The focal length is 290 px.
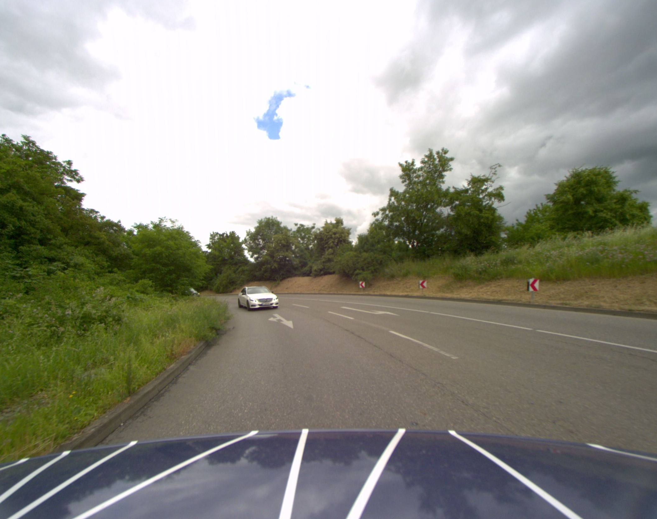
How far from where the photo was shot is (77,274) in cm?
1147

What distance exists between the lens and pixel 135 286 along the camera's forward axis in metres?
14.1

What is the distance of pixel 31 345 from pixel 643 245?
20284 millimetres

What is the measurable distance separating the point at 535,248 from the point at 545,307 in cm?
867

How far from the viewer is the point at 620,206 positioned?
69.4 ft

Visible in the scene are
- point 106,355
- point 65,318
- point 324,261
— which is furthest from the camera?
point 324,261

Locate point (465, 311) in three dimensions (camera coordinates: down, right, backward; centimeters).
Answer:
(217, 561, -1215)

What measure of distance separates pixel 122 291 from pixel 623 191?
120ft

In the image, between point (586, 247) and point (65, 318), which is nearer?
point (65, 318)

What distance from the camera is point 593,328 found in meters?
7.98

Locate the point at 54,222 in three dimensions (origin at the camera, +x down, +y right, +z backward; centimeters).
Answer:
(-176, -1313, -1284)

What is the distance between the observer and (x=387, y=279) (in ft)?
83.8

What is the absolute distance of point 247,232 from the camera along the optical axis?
4350 cm

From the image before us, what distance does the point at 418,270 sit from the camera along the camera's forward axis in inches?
924

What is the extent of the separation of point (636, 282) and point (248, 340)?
14120 mm

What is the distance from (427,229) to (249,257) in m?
31.3

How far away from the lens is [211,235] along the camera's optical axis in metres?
51.5

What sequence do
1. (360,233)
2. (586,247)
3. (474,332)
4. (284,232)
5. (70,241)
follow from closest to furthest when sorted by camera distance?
1. (474,332)
2. (70,241)
3. (586,247)
4. (360,233)
5. (284,232)

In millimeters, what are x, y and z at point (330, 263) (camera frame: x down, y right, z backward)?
(544, 5, -35116)

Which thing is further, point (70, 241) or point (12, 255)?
point (70, 241)

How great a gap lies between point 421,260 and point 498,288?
523 inches

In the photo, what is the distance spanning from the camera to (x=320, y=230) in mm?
37802

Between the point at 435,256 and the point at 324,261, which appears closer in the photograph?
the point at 435,256
